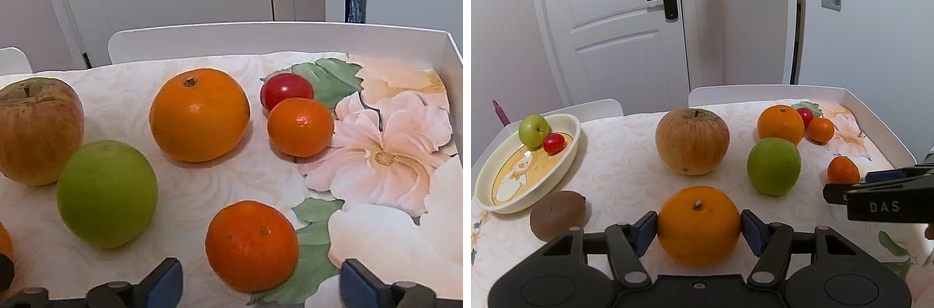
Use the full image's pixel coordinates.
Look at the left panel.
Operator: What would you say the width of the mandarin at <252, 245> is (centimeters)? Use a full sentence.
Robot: Side to side, the width of the mandarin at <252, 245> is about 3.9 centimetres.
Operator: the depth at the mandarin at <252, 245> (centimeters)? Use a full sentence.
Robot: From where the picture was taken, the mandarin at <252, 245> is about 15.4 centimetres away.
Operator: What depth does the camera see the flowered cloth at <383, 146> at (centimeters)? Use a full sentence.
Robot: The z-distance from the camera to the flowered cloth at <383, 146> is 22.5 centimetres.
